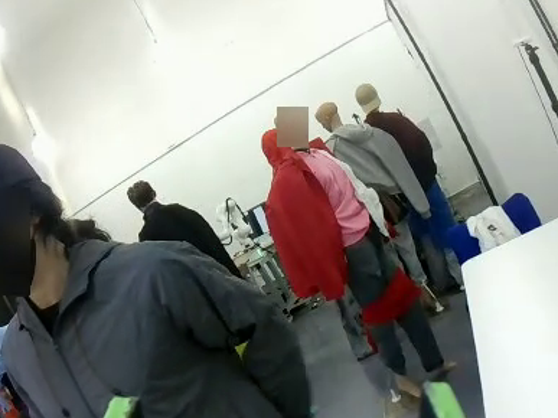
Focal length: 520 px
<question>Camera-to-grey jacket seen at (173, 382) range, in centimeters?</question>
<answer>Estimated at 77cm.</answer>
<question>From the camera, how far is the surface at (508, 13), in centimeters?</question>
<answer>That's 307cm.</answer>
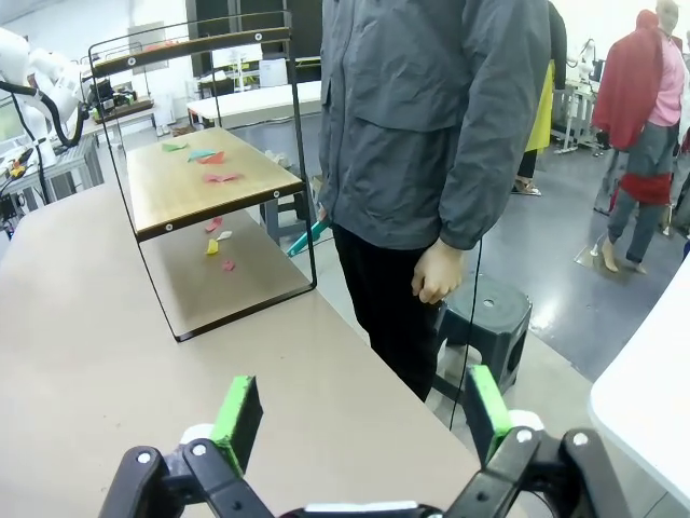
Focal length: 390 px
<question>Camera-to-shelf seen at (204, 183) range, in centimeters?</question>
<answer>Estimated at 47cm.</answer>
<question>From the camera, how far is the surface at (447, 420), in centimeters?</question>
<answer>That's 119cm.</answer>
